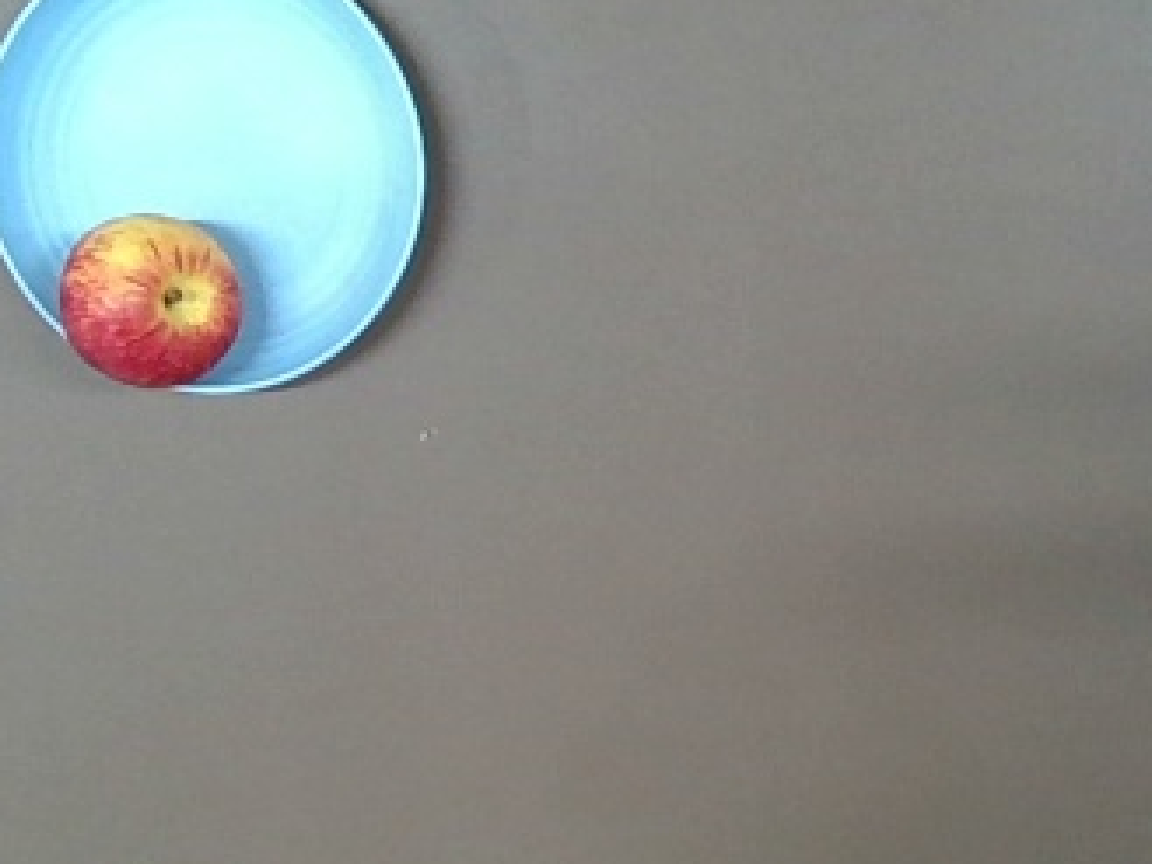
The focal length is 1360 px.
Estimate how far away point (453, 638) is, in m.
0.656
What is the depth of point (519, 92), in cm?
60.5
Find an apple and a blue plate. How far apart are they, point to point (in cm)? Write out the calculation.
Apple: pixel (145, 292), depth ≈ 57.0 cm
Blue plate: pixel (190, 75), depth ≈ 60.1 cm
Offset across the image ≈ 10.1 cm
Depth offset = 60.1 - 57.0 = 3.1 cm
Total distance = sqrt(offset across the image^2 + depth offset^2) = sqrt(10.1^2 + 3.1^2) = 10.6 cm
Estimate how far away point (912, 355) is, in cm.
62.2
